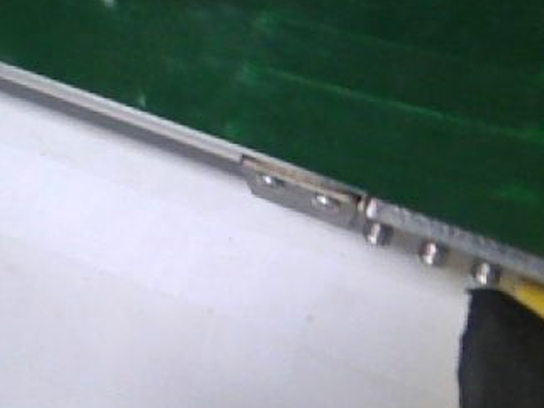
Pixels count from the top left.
nearer of pixel (209, 286) and pixel (427, 197) = pixel (427, 197)
depth order pixel (363, 356) vs pixel (165, 16) - farther = pixel (363, 356)
camera-nearest of pixel (195, 256) and pixel (314, 131) = pixel (314, 131)
lens-to-pixel (400, 253) distance (centimetres) = 28.4
